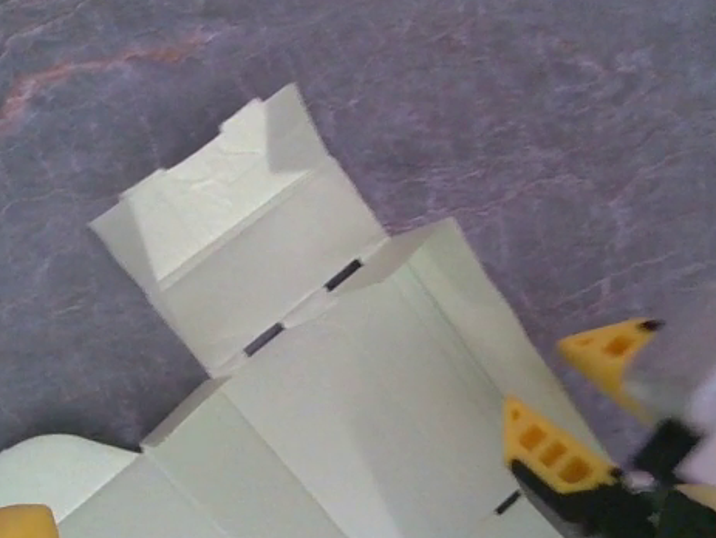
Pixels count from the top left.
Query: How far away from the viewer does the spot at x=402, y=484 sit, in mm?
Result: 289 millimeters from the camera.
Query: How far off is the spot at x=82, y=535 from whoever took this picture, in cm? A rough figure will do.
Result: Somewhere near 24 centimeters.
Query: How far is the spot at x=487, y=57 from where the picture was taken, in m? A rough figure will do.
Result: I'd say 0.31 meters.
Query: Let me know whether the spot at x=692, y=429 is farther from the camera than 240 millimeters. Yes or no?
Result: no
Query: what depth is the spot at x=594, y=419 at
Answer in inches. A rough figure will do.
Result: Close to 13 inches.
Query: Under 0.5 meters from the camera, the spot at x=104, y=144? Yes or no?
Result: yes
